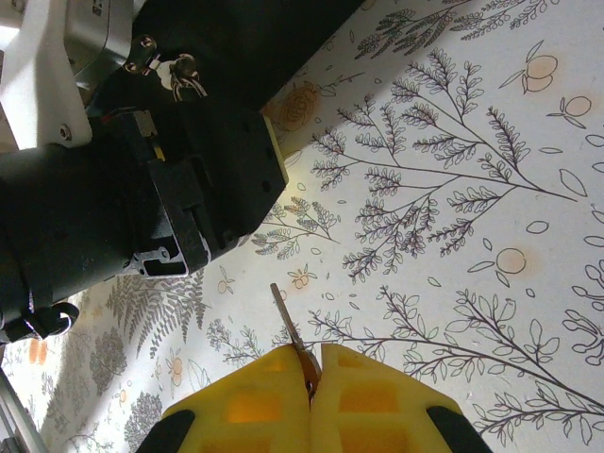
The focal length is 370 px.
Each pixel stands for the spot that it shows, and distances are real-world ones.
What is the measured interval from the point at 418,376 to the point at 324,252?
0.226 ft

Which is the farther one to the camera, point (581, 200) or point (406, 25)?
point (406, 25)

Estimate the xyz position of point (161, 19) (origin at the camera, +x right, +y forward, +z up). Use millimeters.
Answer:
(-64, 163, 92)

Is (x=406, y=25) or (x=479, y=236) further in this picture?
(x=406, y=25)

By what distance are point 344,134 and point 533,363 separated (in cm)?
12.4

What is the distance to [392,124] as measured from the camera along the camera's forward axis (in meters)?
0.167

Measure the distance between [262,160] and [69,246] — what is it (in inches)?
3.30

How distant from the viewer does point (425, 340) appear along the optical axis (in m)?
0.139

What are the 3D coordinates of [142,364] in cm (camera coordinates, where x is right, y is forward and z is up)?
(-12.1, 27.4, -10.4)

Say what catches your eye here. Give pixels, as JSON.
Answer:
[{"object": "key", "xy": [286, 317]}]

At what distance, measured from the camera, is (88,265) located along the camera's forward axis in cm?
12.4

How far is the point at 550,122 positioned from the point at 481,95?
28 mm

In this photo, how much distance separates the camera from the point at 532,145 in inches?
4.98

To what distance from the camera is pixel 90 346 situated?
34.5 cm

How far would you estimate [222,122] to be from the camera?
14.8 centimetres

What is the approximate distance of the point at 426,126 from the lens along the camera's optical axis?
155 mm

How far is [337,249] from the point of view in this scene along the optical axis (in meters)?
0.174

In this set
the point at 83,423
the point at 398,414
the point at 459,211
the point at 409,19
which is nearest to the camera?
the point at 398,414
